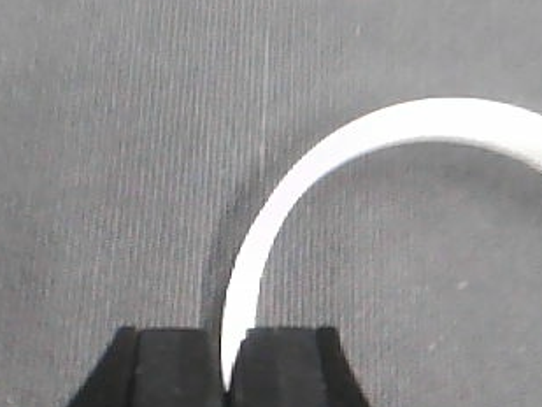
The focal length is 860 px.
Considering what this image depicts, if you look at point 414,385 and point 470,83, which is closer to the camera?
point 414,385

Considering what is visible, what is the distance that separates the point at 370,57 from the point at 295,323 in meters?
0.101

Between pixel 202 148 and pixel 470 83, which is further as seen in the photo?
pixel 470 83

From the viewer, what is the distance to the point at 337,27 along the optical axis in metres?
0.317

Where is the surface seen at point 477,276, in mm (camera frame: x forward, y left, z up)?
(305, -70, -24)

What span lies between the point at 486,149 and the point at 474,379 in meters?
0.081

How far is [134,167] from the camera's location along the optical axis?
0.290 meters

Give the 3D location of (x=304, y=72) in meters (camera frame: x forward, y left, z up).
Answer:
(0.310, -0.012, 0.047)

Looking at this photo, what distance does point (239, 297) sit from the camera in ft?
0.895

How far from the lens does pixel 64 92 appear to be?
0.955 feet

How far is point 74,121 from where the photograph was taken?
0.289 metres

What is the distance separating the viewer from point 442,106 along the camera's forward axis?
29.9 centimetres

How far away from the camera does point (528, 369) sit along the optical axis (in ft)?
0.986

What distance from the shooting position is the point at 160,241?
0.937 ft

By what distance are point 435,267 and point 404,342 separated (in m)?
0.028

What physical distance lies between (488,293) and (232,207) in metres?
0.092

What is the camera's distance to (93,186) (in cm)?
28.5

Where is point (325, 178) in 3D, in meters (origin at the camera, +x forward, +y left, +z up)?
(0.302, -0.019, 0.009)

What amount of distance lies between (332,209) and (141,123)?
0.072 meters

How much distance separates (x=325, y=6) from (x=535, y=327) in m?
0.134
